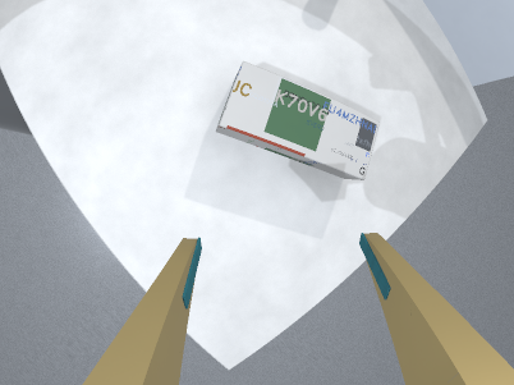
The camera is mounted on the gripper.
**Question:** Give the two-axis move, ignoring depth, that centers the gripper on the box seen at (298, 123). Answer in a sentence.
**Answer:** Move 1.0 inches to the right and 0.9 inches up.

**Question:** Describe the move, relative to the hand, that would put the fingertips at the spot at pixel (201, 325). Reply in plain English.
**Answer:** Roughly 2.8 inches to the left, 6.7 inches down and 3.1 inches forward.

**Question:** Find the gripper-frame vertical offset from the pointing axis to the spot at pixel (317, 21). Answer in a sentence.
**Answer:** Nudge it 4.8 inches up.

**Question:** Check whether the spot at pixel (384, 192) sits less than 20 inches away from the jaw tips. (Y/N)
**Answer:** Y.

